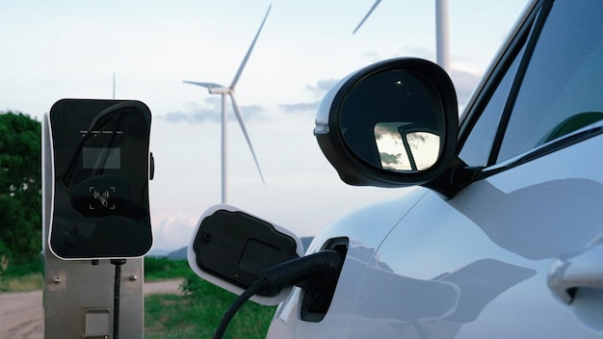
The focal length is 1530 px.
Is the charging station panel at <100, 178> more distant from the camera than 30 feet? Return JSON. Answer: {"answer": false}
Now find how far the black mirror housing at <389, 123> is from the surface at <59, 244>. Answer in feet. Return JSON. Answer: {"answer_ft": 6.4}
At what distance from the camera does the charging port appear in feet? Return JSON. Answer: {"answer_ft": 8.2}
